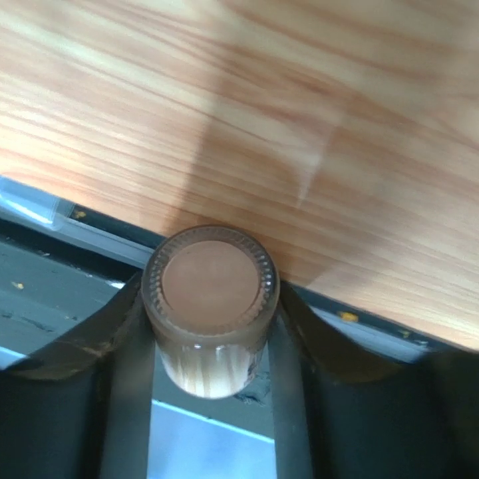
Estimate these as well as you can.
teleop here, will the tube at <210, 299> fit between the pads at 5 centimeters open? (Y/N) Y
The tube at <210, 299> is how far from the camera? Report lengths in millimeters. roughly 114 millimeters
